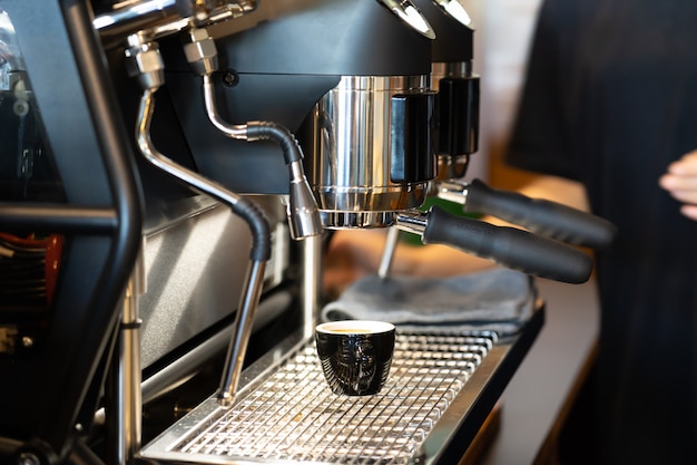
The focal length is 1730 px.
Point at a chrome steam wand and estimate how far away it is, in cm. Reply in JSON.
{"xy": [239, 205], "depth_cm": 119.3}
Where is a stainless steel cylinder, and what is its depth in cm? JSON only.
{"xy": [365, 151], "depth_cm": 129.8}
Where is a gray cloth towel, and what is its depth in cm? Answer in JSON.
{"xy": [441, 301], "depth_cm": 175.6}
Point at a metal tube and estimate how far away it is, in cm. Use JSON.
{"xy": [242, 332], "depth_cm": 122.4}
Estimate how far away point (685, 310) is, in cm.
216.1
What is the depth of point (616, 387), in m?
2.27
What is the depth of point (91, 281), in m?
1.14
